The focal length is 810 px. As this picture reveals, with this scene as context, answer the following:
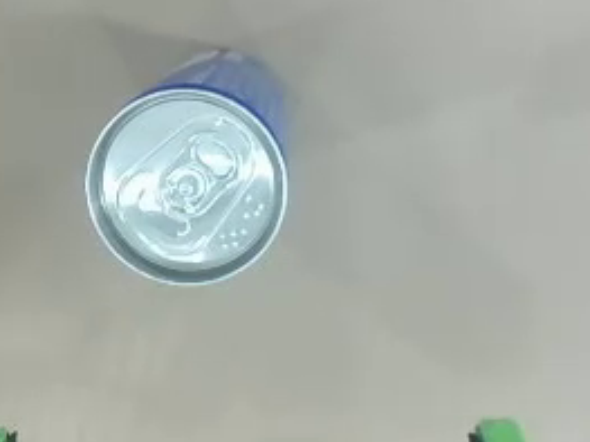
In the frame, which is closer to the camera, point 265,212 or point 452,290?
point 265,212

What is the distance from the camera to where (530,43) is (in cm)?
32.4

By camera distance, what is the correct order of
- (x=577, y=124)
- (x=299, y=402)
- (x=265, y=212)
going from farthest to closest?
(x=299, y=402) → (x=577, y=124) → (x=265, y=212)

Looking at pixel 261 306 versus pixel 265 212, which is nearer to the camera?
pixel 265 212

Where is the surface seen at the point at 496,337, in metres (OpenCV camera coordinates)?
(0.092, 0.052, 0.359)

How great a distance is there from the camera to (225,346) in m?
0.358

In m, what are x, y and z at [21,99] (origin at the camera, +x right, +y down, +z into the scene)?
(-0.114, -0.051, 0.326)

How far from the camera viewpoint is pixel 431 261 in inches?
13.74

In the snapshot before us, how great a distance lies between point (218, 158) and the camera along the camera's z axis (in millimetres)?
203

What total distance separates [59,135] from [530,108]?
0.651 feet

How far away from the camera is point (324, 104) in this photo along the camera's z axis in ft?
1.080

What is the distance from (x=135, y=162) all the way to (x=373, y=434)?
218mm

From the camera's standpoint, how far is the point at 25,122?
12.92 inches

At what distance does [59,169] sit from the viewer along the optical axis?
0.334 metres

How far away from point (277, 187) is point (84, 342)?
18.7 centimetres

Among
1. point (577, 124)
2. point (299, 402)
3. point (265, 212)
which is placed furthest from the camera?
point (299, 402)

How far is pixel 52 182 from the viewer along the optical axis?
13.22 inches

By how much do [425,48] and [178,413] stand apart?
0.644 feet

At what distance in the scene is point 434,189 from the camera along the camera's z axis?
340 mm

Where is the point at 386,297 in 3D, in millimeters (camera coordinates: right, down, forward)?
(40, 33, 353)

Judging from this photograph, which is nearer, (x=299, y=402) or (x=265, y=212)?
(x=265, y=212)

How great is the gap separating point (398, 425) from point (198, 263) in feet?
0.645

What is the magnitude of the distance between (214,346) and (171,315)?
0.024 meters
